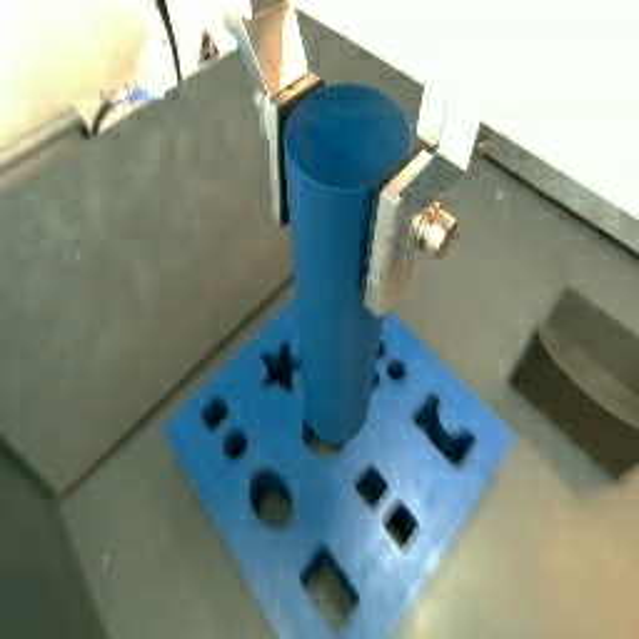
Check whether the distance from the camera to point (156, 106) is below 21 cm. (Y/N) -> N
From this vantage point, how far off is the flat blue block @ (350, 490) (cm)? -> 33.2 cm
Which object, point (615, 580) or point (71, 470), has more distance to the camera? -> point (71, 470)
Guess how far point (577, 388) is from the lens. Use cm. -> 36.0 cm
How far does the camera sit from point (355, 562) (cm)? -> 30.6 cm
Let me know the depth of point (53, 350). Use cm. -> 37.2 cm
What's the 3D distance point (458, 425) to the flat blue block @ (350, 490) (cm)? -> 10.8 cm
